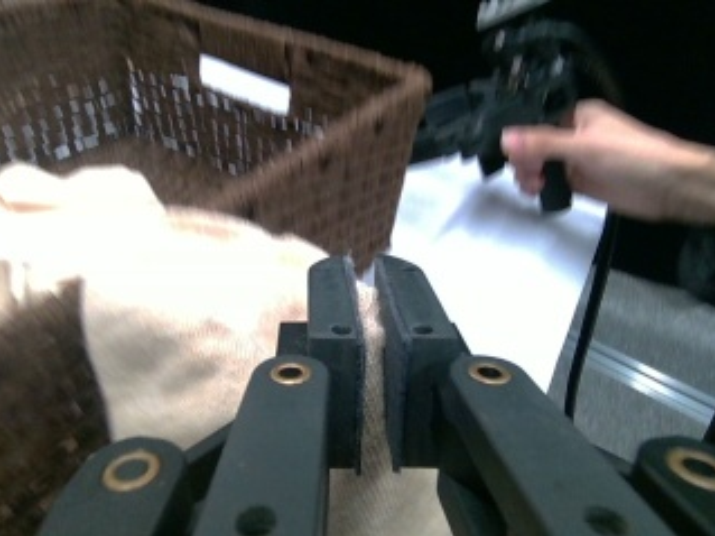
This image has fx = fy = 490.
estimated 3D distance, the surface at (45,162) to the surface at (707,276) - 45.4 centimetres
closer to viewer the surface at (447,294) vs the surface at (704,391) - The surface at (447,294)
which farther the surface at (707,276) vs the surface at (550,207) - The surface at (550,207)
